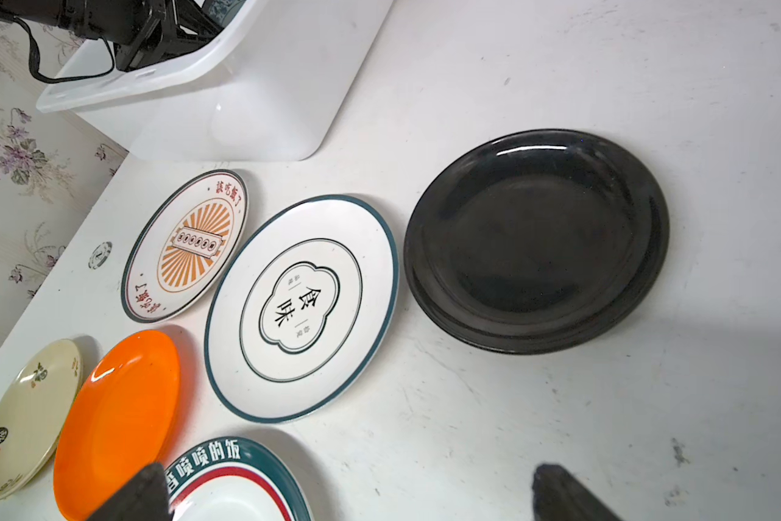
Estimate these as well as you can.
In the photo, the white plastic bin at (243, 100) appears, relative to the black plate at (536, 237), more to the left.
With the black plate at (536, 237) as the reference, the teal-rimmed white plate at (304, 301) lies to the left in the picture.
Gripper direction (vertical, image) to get away from the white plastic bin at (243, 100): down.
